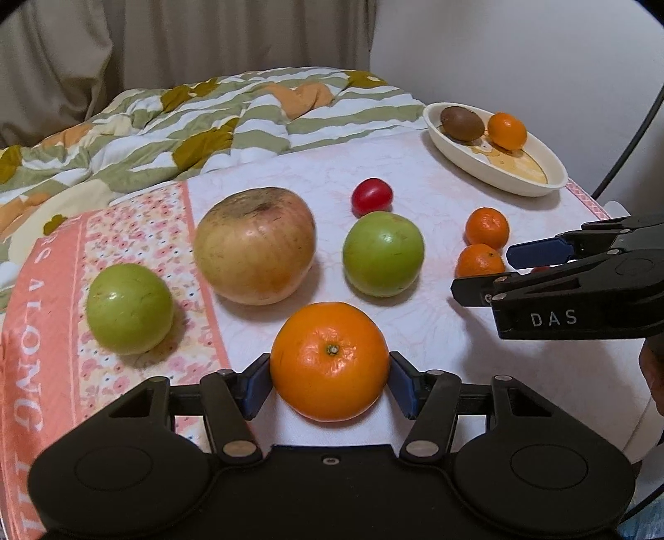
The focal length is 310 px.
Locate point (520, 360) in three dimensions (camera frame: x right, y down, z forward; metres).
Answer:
(0.128, 0.049, 0.180)

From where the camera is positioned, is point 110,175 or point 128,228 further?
point 110,175

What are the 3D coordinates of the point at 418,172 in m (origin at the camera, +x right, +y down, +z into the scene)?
(0.089, -0.120, 0.294)

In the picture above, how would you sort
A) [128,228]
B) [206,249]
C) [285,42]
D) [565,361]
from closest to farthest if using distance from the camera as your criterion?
[206,249]
[565,361]
[128,228]
[285,42]

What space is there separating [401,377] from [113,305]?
5.82 inches

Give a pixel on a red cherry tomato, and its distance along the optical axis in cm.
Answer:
(372,196), 23.4 cm

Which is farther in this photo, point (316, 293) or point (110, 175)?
point (110, 175)

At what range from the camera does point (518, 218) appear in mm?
269

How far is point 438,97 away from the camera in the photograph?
3.100 ft

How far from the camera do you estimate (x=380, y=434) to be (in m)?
0.152

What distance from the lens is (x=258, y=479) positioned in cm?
5.2

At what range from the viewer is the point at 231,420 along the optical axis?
7.5 centimetres

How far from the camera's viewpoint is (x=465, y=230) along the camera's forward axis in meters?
0.232

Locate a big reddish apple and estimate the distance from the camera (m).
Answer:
(255, 245), 0.148 m

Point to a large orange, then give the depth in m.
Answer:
[330, 360], 0.126 m

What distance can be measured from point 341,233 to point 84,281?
0.700ft

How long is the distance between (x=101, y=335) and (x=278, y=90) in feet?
2.803

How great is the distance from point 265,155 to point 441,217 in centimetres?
41.9

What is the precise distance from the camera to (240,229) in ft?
0.487

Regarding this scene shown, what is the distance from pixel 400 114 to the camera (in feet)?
2.545
